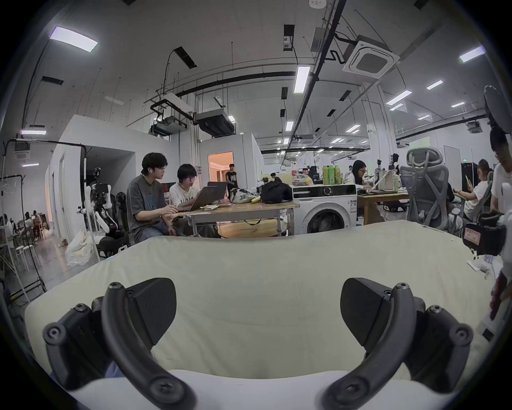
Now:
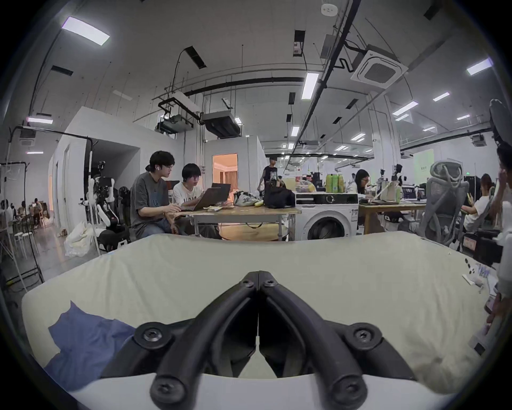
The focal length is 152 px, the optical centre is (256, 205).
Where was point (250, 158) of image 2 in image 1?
[245, 155]
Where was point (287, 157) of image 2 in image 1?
[283, 152]
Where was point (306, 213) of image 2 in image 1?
[304, 206]
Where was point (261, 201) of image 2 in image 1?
[258, 197]
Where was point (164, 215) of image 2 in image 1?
[161, 217]
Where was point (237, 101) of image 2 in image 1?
[230, 99]
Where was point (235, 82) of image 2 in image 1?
[227, 80]
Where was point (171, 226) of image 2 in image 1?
[168, 228]
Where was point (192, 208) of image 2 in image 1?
[189, 208]
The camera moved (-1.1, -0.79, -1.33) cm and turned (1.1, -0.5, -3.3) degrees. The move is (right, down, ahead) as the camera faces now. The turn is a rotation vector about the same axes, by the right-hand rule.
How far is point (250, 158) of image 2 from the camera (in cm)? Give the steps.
Same point in image 1: (245, 155)
Lens distortion: small
Corrected for the turn = (245, 155) rotated by (-1.1, 0.5, 3.3) degrees = (249, 158)
Parallax in x = 249 − 250 = -1 px, too small to triangulate
Depth ≈ 606.5 cm
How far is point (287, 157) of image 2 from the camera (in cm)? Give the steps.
Same point in image 1: (283, 152)
Lens distortion: small
Corrected for the turn = (283, 152) rotated by (-1.1, 0.5, 3.3) degrees = (287, 157)
Parallax in x = 287 − 287 = 0 px, too small to triangulate
Depth ≈ 783.6 cm
